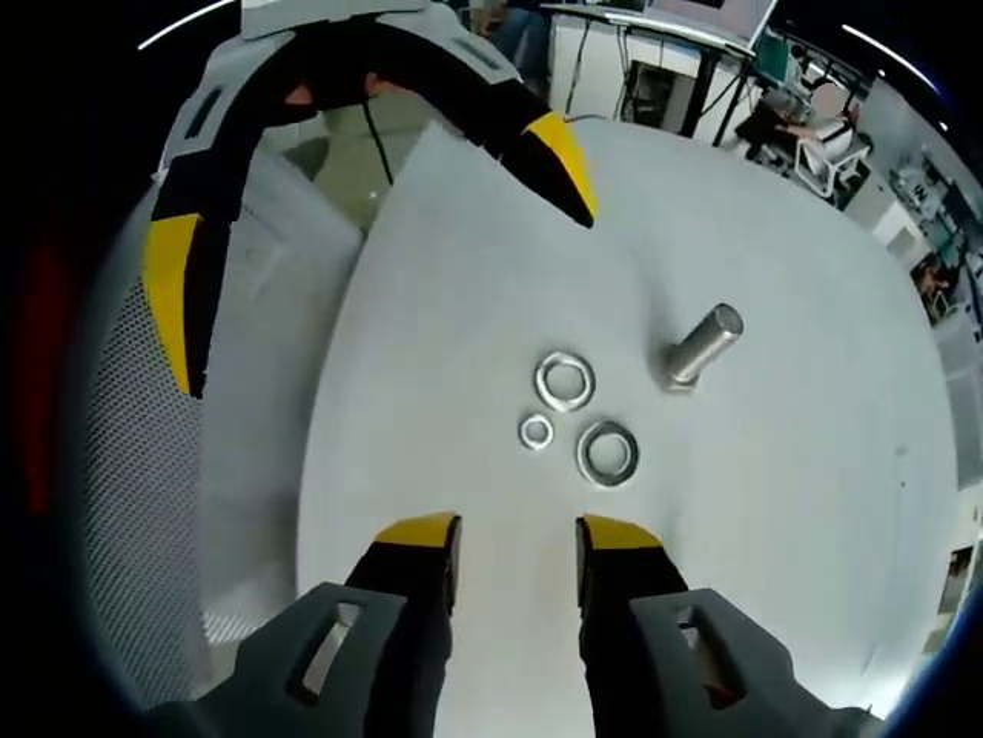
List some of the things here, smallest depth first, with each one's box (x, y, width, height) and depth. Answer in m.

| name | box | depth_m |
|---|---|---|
| silver metal bolt | [662, 303, 81, 88] | 0.122 |
| metal washer | [576, 420, 63, 69] | 0.172 |
| metal washer | [535, 351, 59, 61] | 0.177 |

